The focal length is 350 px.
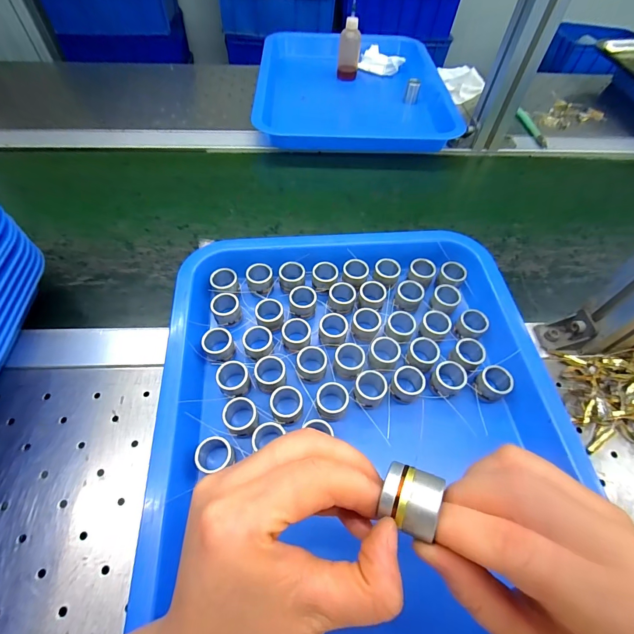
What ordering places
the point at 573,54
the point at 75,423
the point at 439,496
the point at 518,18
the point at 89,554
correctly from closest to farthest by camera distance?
1. the point at 439,496
2. the point at 89,554
3. the point at 75,423
4. the point at 518,18
5. the point at 573,54

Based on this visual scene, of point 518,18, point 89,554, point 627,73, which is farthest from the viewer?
point 627,73

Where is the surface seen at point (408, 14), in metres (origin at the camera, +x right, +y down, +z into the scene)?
(0.354, -1.168, 1.345)

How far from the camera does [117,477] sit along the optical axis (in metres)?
0.257

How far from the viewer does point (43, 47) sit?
1384 mm

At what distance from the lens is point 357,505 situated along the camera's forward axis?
0.140 m

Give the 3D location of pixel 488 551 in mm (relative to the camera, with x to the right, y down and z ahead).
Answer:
(60, 82, 122)

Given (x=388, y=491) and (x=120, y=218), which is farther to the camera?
(x=120, y=218)

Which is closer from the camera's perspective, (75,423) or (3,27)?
(75,423)

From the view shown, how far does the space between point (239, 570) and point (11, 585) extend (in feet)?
0.708

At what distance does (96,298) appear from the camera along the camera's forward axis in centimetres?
34.8

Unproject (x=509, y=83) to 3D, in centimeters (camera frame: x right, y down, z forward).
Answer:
(24.5, -29.6, 44.3)

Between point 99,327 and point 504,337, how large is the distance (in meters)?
0.370

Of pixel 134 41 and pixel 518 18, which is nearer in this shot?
pixel 518 18

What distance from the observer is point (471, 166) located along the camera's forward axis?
518mm

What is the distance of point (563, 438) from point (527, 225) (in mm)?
288

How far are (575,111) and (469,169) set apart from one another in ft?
0.854

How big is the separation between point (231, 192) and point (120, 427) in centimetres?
30.4

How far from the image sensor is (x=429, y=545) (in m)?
0.138

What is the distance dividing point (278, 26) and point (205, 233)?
1405mm

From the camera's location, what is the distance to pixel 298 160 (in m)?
0.495

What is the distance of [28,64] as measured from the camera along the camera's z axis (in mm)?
1368

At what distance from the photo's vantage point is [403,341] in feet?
1.025
